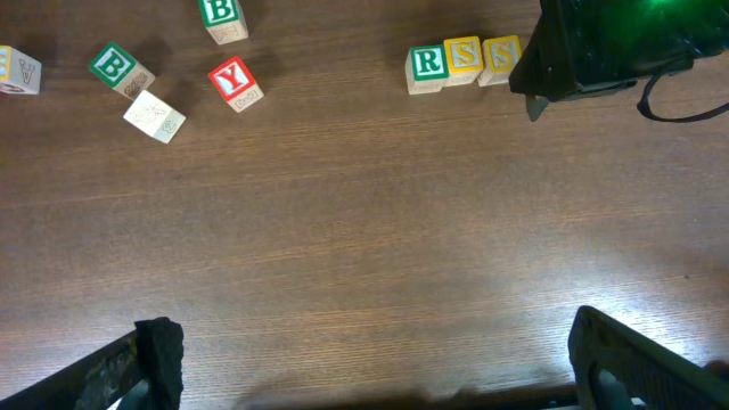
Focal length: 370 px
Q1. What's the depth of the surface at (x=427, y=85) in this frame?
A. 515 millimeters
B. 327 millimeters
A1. B

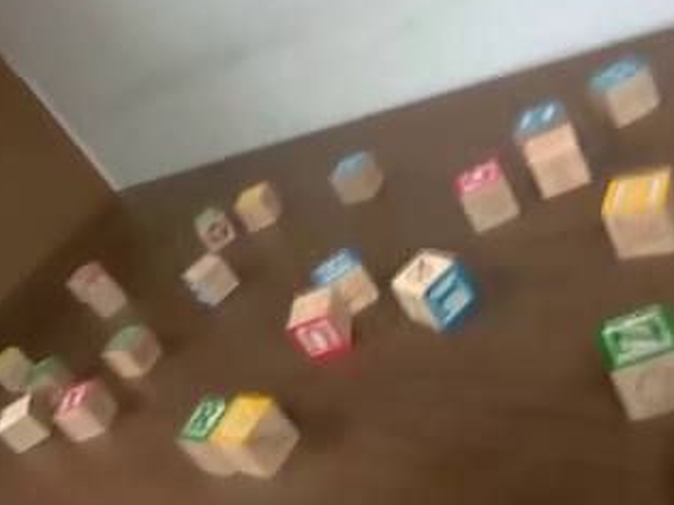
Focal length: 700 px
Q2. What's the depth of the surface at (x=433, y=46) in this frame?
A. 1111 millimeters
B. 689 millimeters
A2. B

